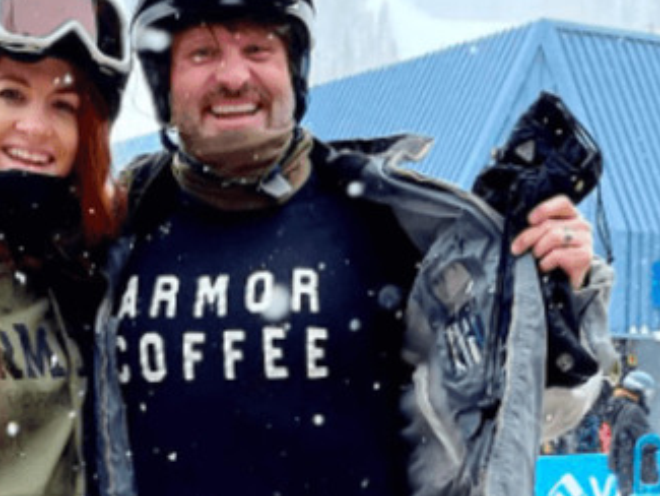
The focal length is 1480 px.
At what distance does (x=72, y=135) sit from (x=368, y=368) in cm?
76

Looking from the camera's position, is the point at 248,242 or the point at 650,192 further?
the point at 650,192

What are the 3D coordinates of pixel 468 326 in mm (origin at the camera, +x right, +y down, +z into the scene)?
(266, 151, 2887)

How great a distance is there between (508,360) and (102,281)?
82 cm

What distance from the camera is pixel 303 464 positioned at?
115 inches

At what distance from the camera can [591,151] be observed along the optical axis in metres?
2.93

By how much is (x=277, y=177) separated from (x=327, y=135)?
952 inches

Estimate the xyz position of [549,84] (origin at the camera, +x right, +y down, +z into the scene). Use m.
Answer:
(3.51, -2.62, 24.05)

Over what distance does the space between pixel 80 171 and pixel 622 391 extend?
37.5 ft

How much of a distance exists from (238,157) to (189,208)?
0.68ft

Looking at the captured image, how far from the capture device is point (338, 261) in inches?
119

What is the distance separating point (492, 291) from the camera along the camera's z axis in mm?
2879

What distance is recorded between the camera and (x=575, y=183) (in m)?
2.91

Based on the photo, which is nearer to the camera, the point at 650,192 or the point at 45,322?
the point at 45,322

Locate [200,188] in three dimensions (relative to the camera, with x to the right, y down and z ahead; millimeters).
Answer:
(-273, -126, 3103)

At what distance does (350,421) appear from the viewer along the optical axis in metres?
2.95

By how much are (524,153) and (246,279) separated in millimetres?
605

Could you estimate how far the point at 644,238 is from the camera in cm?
2392

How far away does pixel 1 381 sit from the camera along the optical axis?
275cm

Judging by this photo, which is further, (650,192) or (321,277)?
(650,192)

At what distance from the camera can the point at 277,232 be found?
10.0 feet
